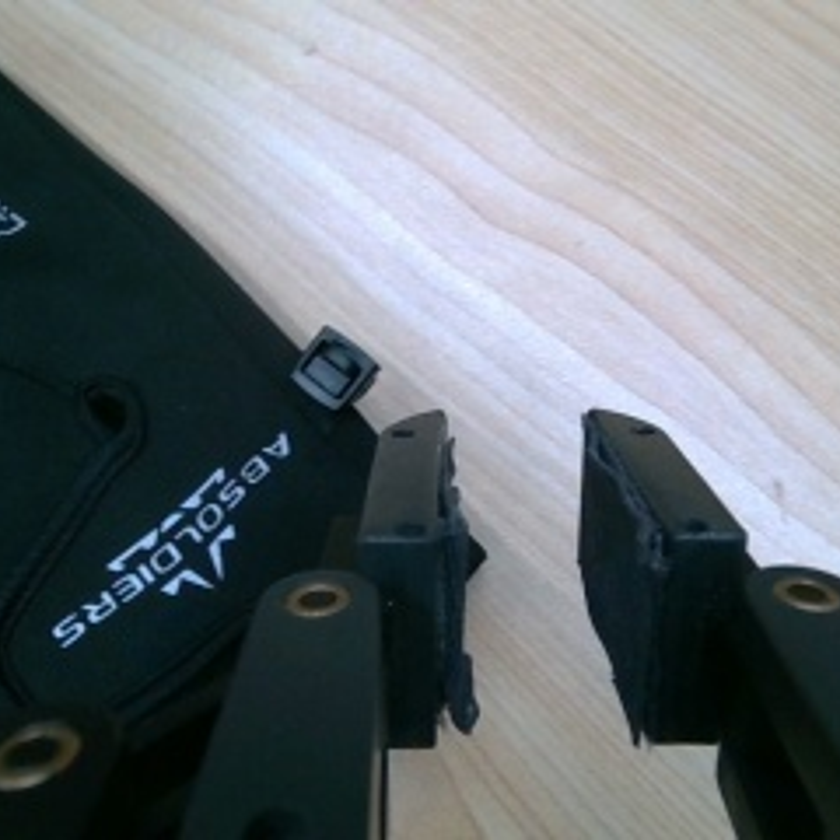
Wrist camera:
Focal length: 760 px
<question>If the arm must grab whichever item is horizontally nearer the right edge of the image, which does it take, the small black clip at (334, 372) or the glove at (33, 463)?</question>
<answer>The small black clip</answer>
<question>Should a planner that only sees the left half of the picture be able to grasp the glove at (33, 463)?</question>
<answer>Yes</answer>
